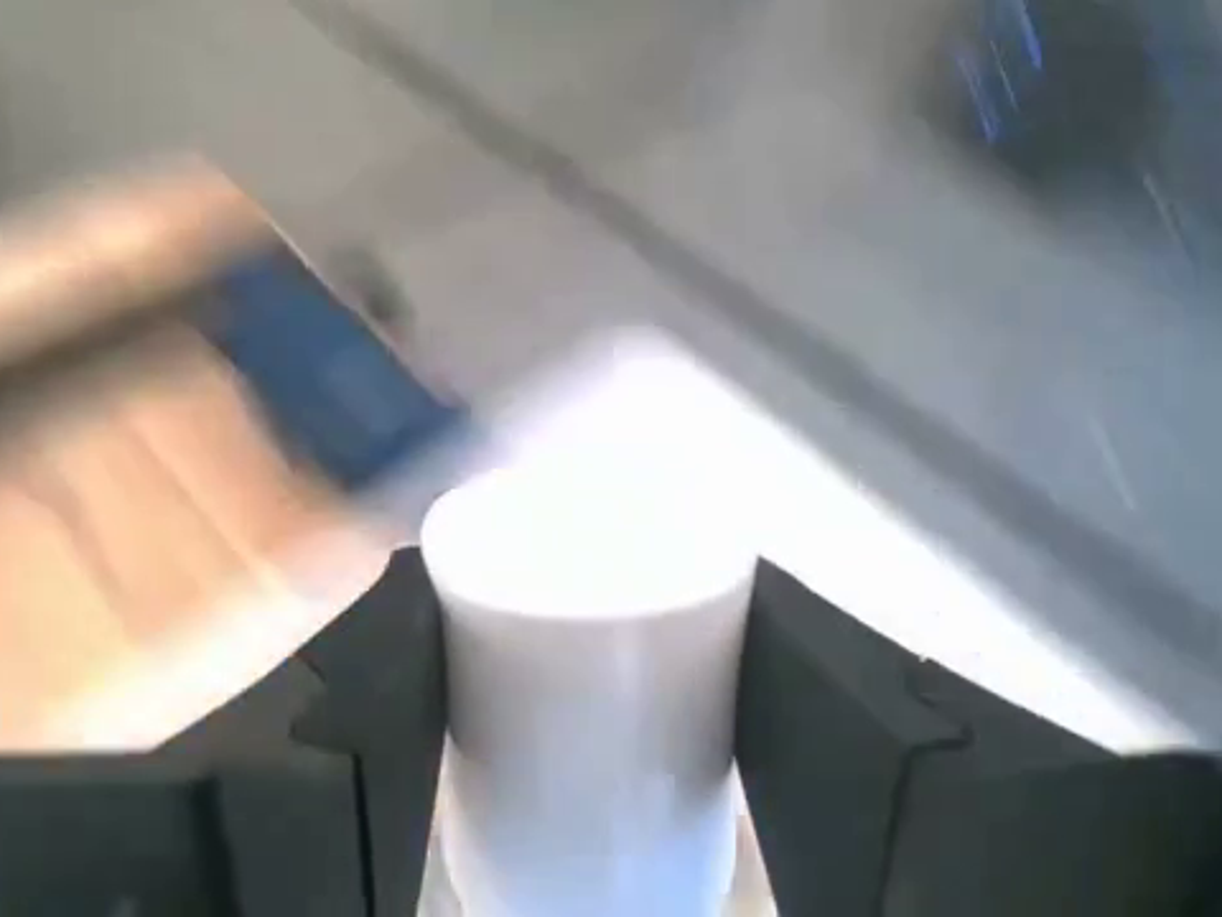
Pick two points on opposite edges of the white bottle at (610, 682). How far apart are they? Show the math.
True span: about 3.0 cm
Opposite edges: (449, 682), (737, 682)
Span in pixels = 737 - 449 = 288 px
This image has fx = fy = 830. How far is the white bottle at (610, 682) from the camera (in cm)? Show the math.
Depth = focal length * true span / span in pixels = 830 * 3.0 / 288 = 8.6 cm
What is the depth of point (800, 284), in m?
1.857
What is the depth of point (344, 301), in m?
0.595
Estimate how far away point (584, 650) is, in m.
0.080
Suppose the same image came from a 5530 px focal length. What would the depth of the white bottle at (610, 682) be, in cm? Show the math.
Depth = focal length * true span / span in pixels = 5530 * 3.0 / 288 = 57.6 cm
